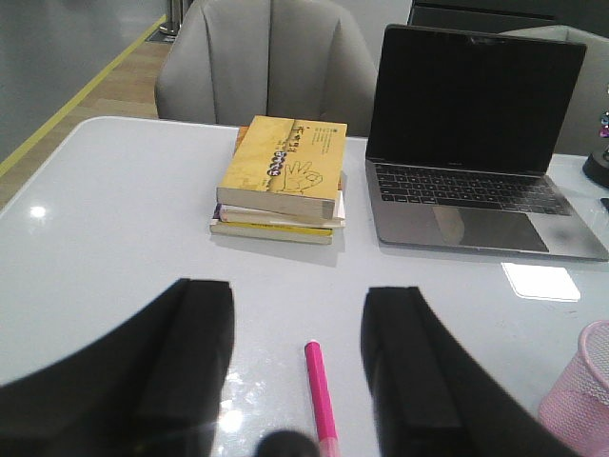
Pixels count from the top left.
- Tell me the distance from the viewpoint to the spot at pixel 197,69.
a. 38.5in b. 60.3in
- a
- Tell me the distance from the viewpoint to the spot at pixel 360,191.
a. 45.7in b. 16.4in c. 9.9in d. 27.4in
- d
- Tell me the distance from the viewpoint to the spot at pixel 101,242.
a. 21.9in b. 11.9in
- a
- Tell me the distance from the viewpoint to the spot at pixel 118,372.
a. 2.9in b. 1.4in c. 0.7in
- a
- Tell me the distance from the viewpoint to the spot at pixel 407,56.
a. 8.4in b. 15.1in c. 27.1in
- c
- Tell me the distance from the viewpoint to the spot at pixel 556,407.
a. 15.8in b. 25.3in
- a
